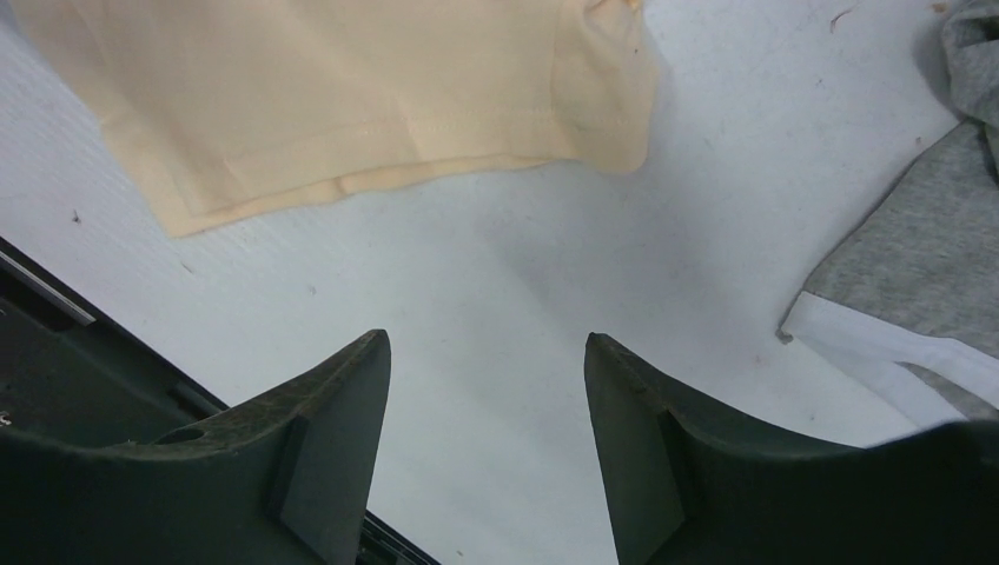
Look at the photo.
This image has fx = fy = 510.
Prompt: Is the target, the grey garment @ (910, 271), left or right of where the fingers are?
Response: Right

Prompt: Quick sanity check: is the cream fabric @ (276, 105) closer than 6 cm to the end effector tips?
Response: No

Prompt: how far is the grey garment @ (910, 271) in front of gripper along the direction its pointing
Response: Approx. 1.8 in

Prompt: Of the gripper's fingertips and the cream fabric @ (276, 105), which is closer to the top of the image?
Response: The cream fabric @ (276, 105)

